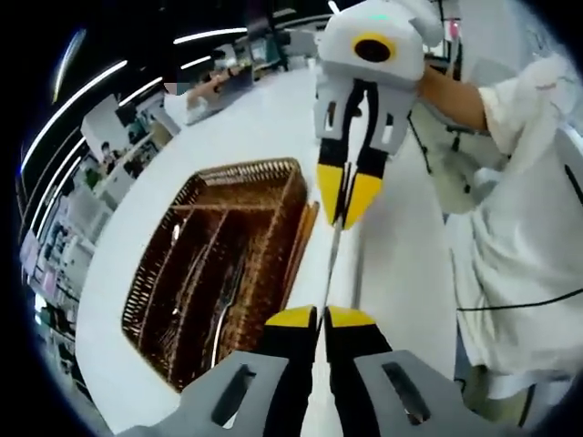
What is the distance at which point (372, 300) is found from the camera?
19.0 cm

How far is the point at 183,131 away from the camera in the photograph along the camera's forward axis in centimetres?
87.7

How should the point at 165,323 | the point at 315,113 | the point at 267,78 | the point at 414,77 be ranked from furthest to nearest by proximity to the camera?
the point at 267,78
the point at 165,323
the point at 315,113
the point at 414,77

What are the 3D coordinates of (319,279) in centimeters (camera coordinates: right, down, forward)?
(1.0, 6.4, 21.9)

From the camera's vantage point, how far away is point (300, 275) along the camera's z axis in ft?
0.745

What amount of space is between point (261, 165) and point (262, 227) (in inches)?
4.33

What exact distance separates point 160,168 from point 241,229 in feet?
2.168

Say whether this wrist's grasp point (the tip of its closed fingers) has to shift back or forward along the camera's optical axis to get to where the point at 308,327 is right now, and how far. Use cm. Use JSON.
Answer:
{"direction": "back", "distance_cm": 4.2}

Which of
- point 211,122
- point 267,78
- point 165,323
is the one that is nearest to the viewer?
point 165,323

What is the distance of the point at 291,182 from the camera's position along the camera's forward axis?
250 mm

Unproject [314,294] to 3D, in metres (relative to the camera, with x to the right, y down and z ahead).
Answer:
(0.004, 0.079, 0.209)

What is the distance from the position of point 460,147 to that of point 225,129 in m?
1.828

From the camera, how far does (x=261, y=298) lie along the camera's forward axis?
7.24 inches

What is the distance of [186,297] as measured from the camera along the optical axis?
229 mm

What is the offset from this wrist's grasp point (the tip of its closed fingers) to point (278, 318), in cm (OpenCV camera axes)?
(-1.4, -0.3, -3.4)

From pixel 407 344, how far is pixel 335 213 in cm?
15.4

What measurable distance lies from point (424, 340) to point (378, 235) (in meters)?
0.141

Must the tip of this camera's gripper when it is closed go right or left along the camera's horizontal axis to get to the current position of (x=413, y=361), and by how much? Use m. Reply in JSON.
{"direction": "right", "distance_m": 0.038}

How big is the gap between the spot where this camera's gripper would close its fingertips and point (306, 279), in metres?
0.099

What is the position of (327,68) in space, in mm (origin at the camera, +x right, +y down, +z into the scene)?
(13, -120, 112)

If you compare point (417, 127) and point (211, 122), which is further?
point (417, 127)

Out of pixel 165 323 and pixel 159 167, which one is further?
pixel 159 167

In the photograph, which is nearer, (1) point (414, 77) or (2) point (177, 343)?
(1) point (414, 77)

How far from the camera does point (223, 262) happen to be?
0.789ft

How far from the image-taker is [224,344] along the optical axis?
0.183 meters

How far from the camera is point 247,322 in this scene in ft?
0.518

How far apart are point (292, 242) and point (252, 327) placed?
12.1 centimetres
